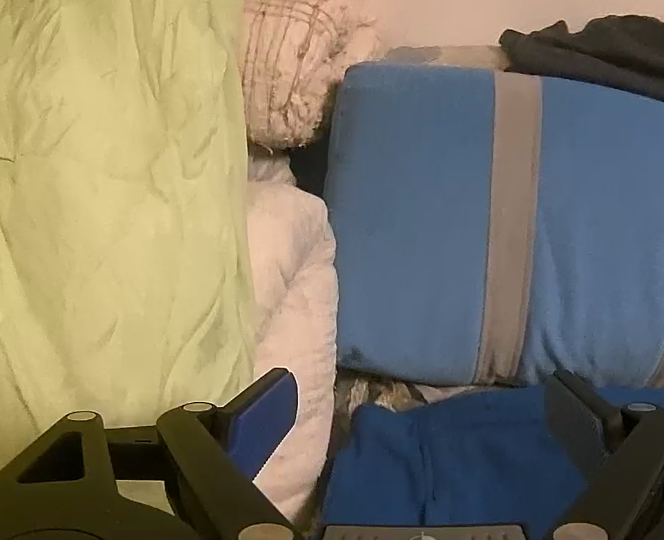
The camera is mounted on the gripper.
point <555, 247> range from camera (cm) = 43.5
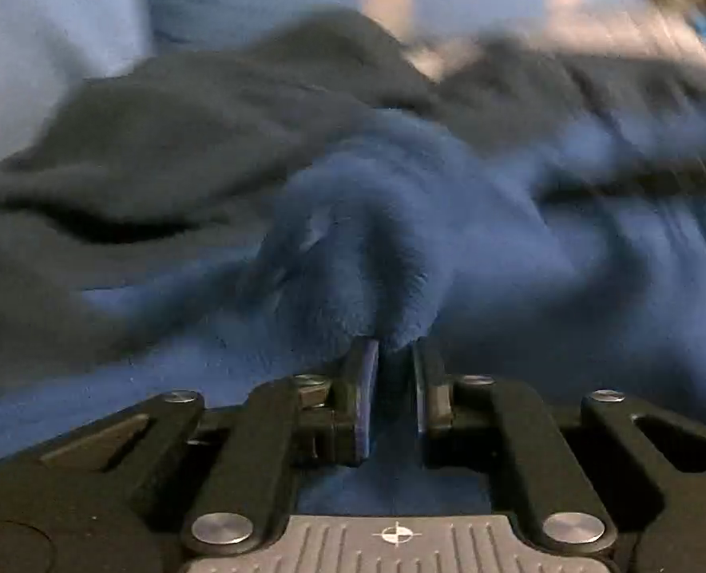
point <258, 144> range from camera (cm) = 29.0
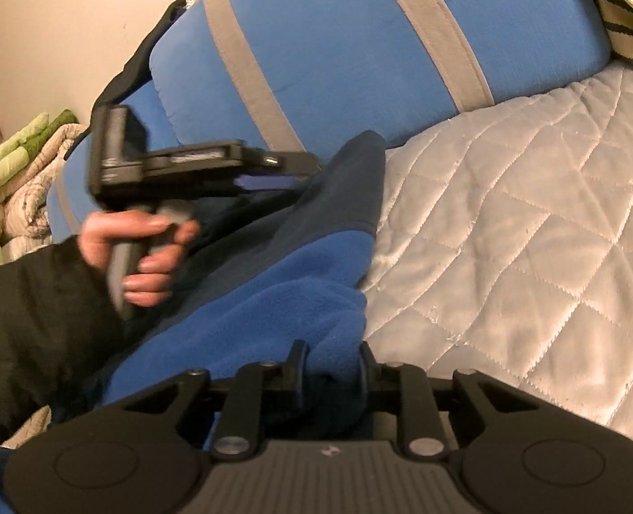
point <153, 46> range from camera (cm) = 43.4
